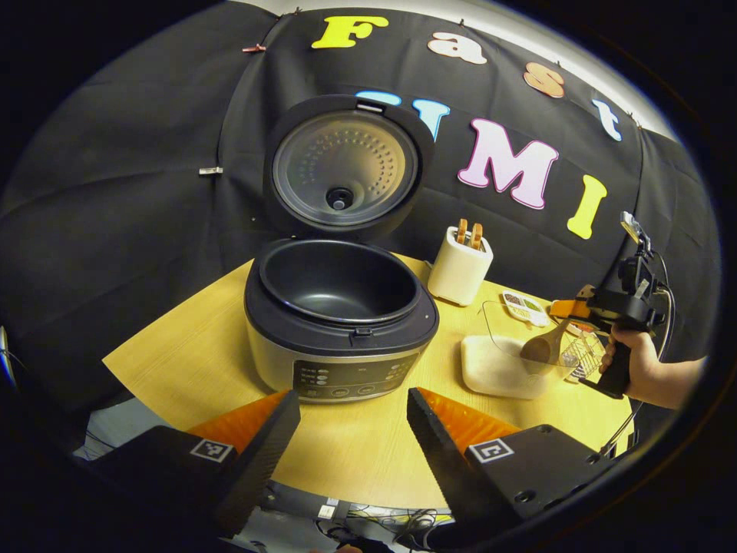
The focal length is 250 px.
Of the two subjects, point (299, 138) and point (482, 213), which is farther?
point (482, 213)

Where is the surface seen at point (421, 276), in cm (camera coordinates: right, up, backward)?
(15.3, -0.1, -70.2)

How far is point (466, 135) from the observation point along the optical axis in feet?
2.150

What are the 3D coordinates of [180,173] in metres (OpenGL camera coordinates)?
(-0.635, 0.407, -0.583)

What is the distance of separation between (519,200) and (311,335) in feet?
2.824

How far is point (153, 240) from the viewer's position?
0.569 meters

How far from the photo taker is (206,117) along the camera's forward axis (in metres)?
0.557

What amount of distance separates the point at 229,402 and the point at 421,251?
0.771 meters

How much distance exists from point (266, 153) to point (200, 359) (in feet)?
1.126

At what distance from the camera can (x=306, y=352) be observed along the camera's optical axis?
0.197 metres

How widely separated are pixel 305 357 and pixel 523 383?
35.3 centimetres

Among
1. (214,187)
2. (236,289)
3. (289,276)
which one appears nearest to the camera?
(289,276)

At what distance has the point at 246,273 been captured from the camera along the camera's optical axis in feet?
1.719

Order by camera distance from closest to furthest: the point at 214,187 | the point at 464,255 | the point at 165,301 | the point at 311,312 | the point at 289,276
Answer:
1. the point at 311,312
2. the point at 289,276
3. the point at 464,255
4. the point at 165,301
5. the point at 214,187

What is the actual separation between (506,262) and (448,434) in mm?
889

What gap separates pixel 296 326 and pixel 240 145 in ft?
3.036

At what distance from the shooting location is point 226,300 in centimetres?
42.0

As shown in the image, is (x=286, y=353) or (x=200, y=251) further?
(x=200, y=251)

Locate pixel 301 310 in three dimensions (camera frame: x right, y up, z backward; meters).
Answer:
(-0.063, -0.036, -0.221)

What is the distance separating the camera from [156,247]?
0.585 metres

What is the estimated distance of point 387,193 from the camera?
363 millimetres

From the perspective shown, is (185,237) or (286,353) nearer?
(286,353)

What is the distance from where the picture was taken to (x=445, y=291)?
58.9 cm
